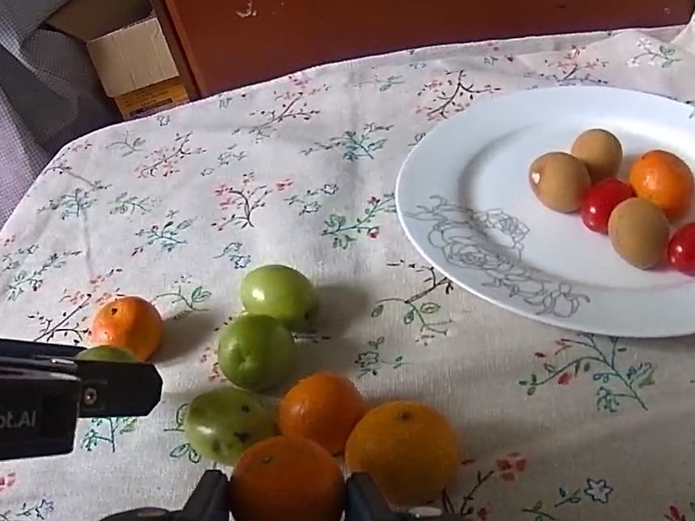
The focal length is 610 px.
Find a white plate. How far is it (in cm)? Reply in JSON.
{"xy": [469, 210], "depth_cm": 27.3}
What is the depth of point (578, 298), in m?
0.211
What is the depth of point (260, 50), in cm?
42.6
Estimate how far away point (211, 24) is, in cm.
41.4
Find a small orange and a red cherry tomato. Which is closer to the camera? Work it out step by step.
Small orange: at (127, 323), depth ≈ 26.0 cm
Red cherry tomato: at (694, 246), depth ≈ 20.1 cm
Comparison: 20.1 < 26.0
Closer: red cherry tomato
